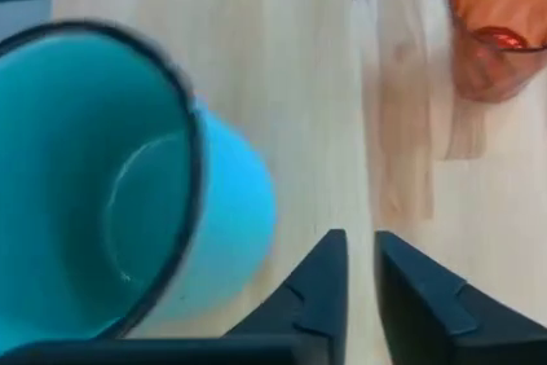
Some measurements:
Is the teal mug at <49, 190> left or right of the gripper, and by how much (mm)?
132 to the left
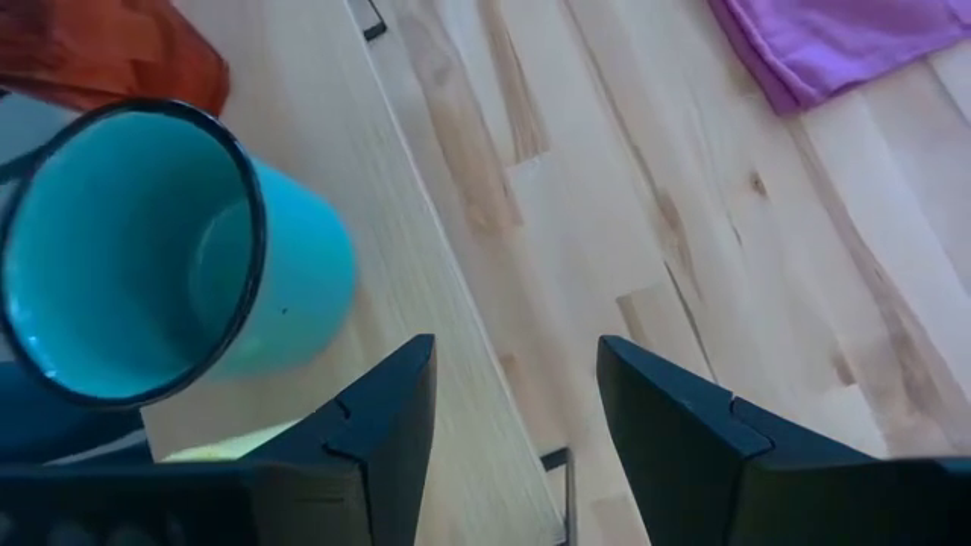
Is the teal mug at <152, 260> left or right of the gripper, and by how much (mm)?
167 to the left
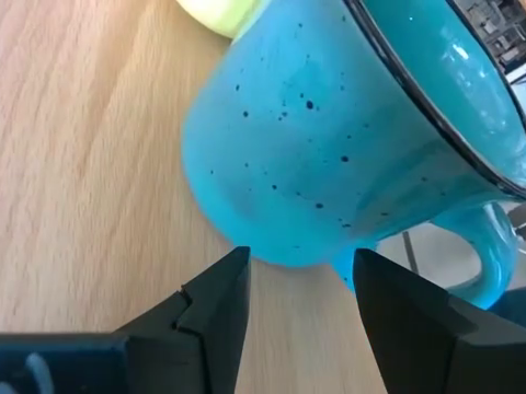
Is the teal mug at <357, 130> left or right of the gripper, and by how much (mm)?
13 to the right
